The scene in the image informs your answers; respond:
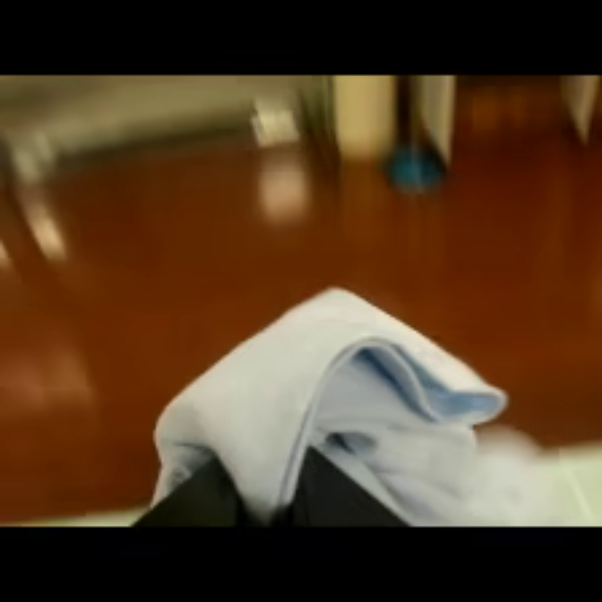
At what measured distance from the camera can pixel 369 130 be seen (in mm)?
872
